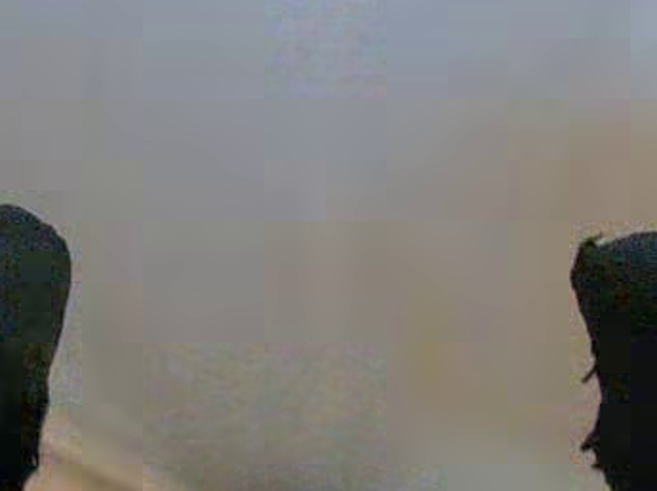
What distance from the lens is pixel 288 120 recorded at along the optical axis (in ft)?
0.790

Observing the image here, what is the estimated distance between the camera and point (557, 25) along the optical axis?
0.176 metres

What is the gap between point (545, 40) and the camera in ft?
0.591

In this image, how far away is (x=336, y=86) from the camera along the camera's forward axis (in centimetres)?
22.1

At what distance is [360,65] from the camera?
0.692ft

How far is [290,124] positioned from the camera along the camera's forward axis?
0.242 meters

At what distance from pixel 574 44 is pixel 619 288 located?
0.099 meters

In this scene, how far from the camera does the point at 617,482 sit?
98 millimetres

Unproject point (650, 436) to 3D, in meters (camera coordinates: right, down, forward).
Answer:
(0.036, 0.021, 0.090)

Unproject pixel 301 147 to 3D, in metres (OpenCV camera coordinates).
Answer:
(-0.009, -0.032, 0.249)

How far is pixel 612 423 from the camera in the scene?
10.0 centimetres

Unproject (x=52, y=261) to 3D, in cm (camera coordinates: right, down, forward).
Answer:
(-3.4, 0.2, 9.1)

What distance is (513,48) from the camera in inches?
7.30
